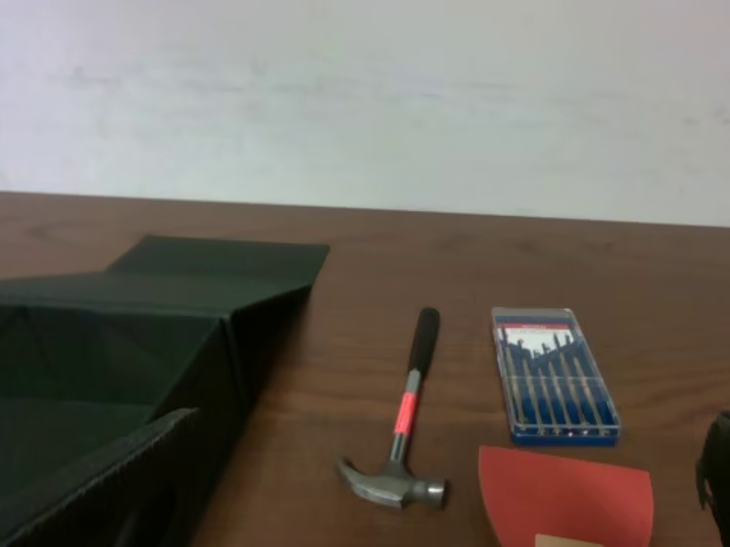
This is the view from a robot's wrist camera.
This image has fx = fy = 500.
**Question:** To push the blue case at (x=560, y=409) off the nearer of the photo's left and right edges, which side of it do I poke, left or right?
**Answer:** Left.

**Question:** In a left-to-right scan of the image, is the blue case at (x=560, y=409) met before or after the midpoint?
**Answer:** After.

